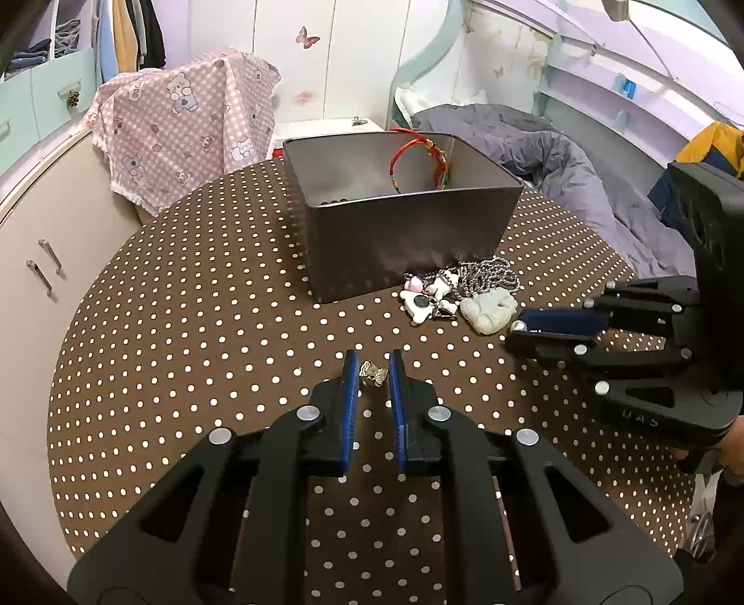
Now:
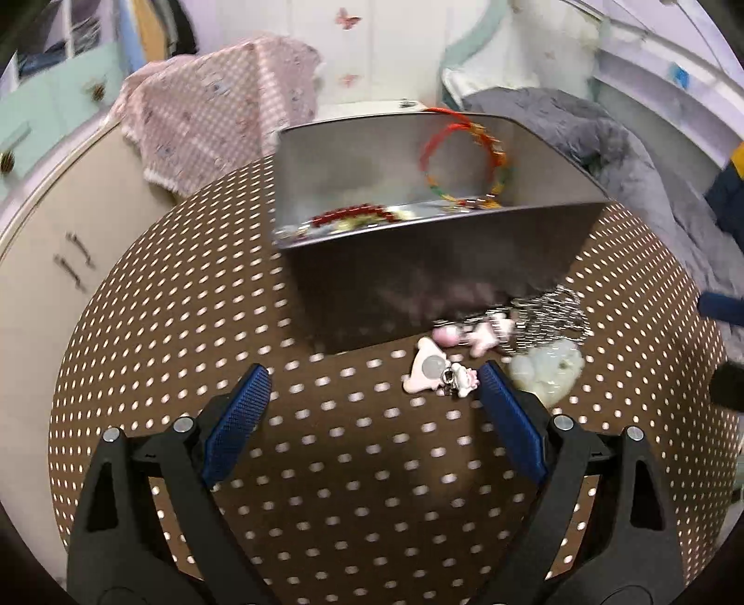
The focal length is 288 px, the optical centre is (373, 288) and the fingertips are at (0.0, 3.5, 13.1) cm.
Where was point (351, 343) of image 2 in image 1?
[340, 295]
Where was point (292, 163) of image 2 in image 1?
[296, 167]
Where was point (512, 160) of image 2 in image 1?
[451, 166]
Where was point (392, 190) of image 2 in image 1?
[363, 190]
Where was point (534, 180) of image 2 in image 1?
[467, 178]
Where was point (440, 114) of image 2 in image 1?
[405, 134]
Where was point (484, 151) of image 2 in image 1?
[434, 159]
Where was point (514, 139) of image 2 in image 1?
[454, 150]
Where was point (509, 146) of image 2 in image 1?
[450, 156]
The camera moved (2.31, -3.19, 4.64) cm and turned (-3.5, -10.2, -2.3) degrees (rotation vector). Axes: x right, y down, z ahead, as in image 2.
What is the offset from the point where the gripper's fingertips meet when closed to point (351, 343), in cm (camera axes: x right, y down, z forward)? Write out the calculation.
Match in image 1: (340, 295)
Lens distortion: small
Without the rotation = (340, 295) rotated by (3.5, 10.2, 2.3) degrees = (392, 277)
Shift in y = 277 - 343 = -66 px
Pixels from centre = 277 - 288 = -11 px
Depth = (focal length * move down - pixels from centre * move ahead) / shift = (288 * (-3.19) - (-11) * 4.64) / (-66) = (-918.72 - (-51.04)) / (-66) = -867.68 / (-66) = 13.1 cm
Right of the camera = (x - centre x) * depth / focal length = (351 - 373) * 13.1 / 288 = -1.0 cm
Down from the camera = (y - centre y) * depth / focal length = (343 - 288) * 13.1 / 288 = 2.5 cm
From the fingertips = (right, down, depth) - fingertips = (-1.0, 2.5, 13.1) - (0.0, 3.5, 13.1) = (-1.0, -1.0, 0.0) cm
Between the fingers? yes
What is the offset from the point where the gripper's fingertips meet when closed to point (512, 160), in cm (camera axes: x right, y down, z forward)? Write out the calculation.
Match in image 1: (451, 166)
Lens distortion: too large to triangulate
Depth by eye: about 15.9 cm
Right of the camera: about 9.1 cm
Down from the camera: about -8.4 cm
From the fingertips = (right, down, depth) - fingertips = (9.1, -8.4, 15.9) - (0.0, 3.5, 13.1) = (9.1, -11.9, 2.8) cm
Between the fingers? no
